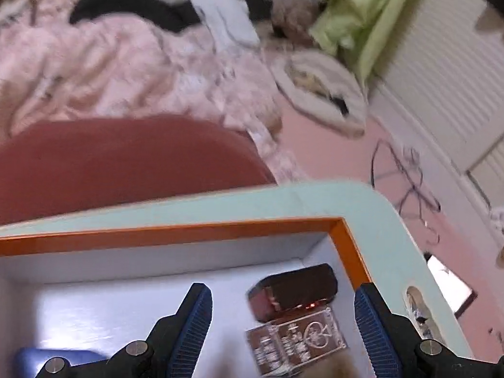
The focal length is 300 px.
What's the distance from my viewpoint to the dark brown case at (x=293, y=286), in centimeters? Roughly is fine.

19 centimeters.

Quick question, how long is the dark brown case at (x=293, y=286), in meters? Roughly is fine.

0.06 meters.

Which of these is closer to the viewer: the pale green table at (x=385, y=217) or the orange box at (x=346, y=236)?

The orange box.

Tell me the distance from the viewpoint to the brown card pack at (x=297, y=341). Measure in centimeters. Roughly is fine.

19 centimeters.

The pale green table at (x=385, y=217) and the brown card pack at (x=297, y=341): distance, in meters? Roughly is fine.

0.21 meters.

